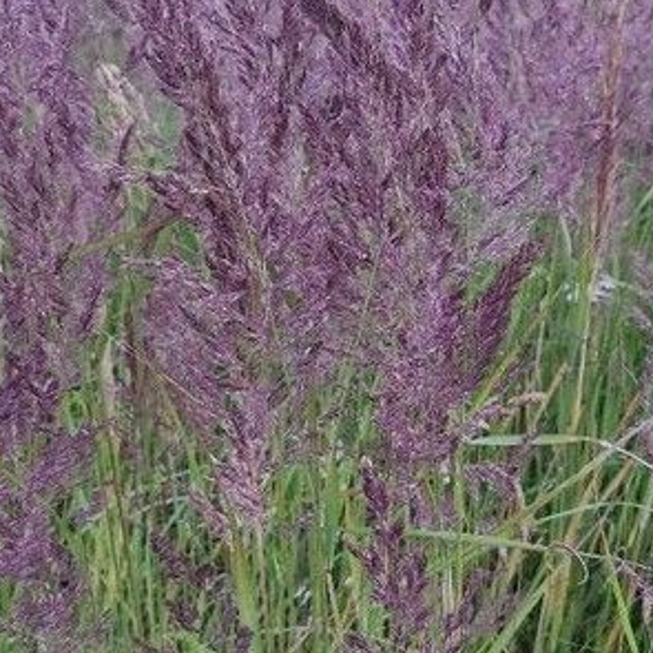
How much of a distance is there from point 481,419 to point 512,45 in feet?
1.78

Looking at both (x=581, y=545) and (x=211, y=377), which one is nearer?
(x=211, y=377)

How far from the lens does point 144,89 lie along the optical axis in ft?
7.18

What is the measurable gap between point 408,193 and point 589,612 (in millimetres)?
1065

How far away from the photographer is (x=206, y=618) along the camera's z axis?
1272 millimetres

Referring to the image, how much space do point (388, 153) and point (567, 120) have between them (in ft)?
2.39

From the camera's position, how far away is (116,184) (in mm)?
1014

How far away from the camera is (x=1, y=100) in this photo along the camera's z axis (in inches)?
35.1

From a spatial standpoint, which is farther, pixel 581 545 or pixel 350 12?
pixel 581 545

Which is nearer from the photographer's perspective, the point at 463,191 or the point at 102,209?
the point at 463,191

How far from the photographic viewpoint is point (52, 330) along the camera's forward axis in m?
0.95

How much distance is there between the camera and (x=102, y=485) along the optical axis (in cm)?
113

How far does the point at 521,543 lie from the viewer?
42.8 inches

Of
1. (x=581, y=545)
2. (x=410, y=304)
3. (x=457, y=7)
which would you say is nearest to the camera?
(x=410, y=304)

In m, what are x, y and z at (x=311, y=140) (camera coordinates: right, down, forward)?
(-0.01, -0.13, 0.83)

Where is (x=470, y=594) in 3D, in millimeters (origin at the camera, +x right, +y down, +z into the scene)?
(106, 198, 894)

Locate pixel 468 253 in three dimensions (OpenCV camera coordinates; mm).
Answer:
(102, -52, 869)

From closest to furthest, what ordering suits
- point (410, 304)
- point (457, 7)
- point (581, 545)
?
point (410, 304), point (457, 7), point (581, 545)

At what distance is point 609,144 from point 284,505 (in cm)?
53

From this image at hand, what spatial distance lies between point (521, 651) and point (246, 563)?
72 cm

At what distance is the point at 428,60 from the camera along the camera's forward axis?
0.80m

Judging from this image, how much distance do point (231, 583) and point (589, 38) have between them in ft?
2.70

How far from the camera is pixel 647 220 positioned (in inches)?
108
